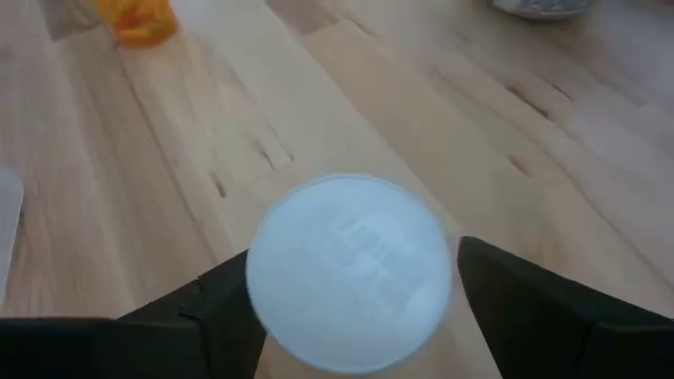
Prompt: Distance, please: fingertips to the white cap seen at (351,271). Give it in cm. Answer in JSON.
Response: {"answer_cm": 3.8}

